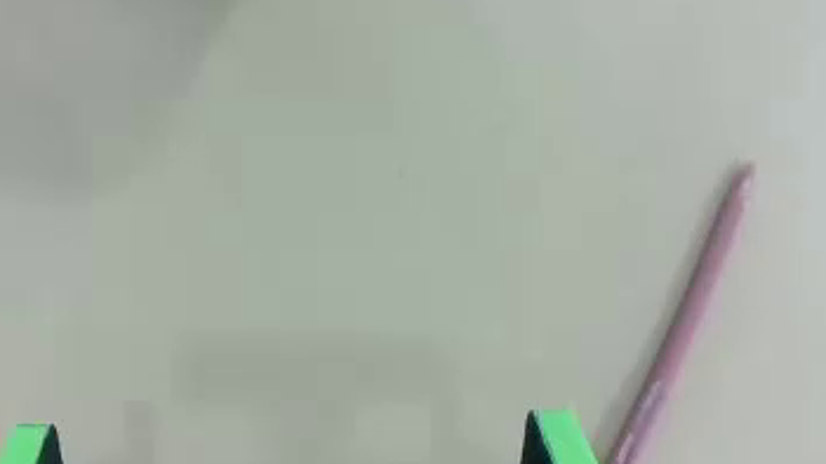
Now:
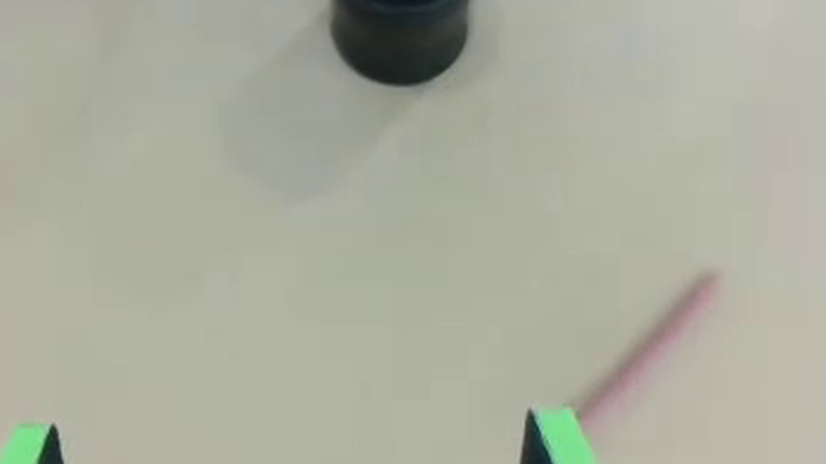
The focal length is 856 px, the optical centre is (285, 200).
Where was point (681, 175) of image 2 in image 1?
[670, 24]
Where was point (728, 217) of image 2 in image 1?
[740, 74]
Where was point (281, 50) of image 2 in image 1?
out of view
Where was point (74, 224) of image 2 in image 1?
out of view
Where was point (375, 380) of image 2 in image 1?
out of view
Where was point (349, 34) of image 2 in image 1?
out of view
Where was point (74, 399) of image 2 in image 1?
out of view
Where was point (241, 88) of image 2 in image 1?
out of view
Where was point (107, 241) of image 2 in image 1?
out of view
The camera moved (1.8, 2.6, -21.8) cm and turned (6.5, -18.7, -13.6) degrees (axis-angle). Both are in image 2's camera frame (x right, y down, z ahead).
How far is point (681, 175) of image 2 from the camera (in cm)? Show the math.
Same point in image 1: (670, 24)
Lens distortion: too large to triangulate
Estimated depth ~ 46.1 cm
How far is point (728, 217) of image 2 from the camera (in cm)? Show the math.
Same point in image 1: (740, 74)
Lens distortion: too large to triangulate
Estimated depth ~ 45.2 cm
